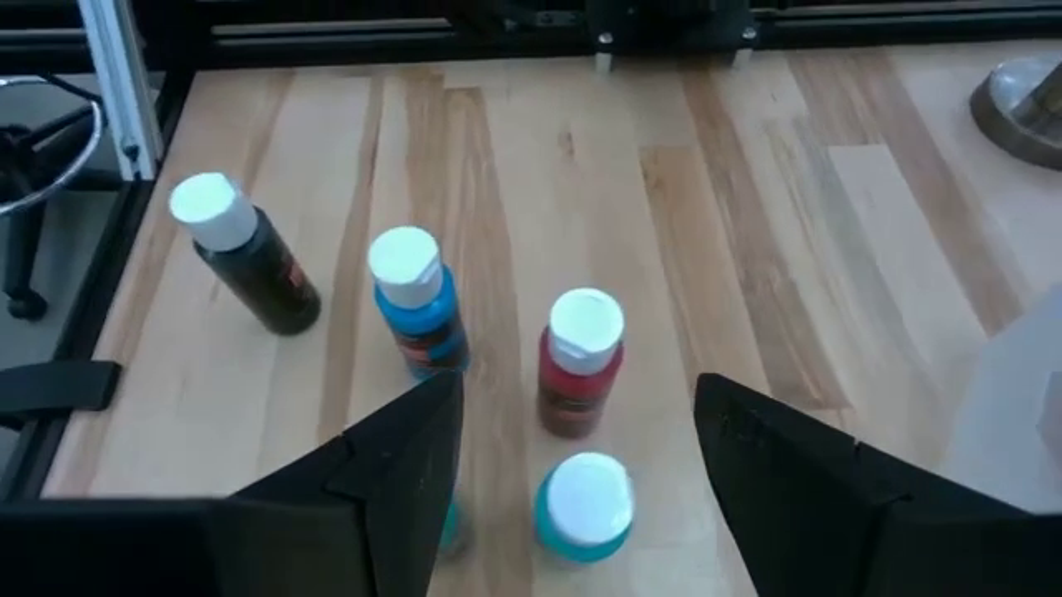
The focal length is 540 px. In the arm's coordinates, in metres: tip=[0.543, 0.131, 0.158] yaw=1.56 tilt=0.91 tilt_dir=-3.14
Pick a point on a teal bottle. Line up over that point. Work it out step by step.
Teal bottle: at (584, 501)
Spot straight below the gripper: (568, 475)
Offset right in the image ~ 0.005 m
Offset up in the image ~ -0.008 m
Image right, in the arm's axes = (cos(yaw), sin(yaw)) = (cos(1.56), sin(1.56)) = (0.011, 1.000)
Image up, in the arm's axes = (-sin(yaw), cos(yaw)) = (-1.000, 0.011)
Move = offset right * image right + offset up * image up = 0.005 * (0.011, 1.000) + (-0.008) * (-1.000, 0.011) = (0.008, 0.005) m
Target = tip + move = (0.543, 0.131) + (0.008, 0.005) = (0.551, 0.136) m
Length of the move = sqrt(0.008**2 + 0.005**2) = 0.009 m
Lined up to begin with (within 0.02 m)? 0.009 < 0.02, so yes
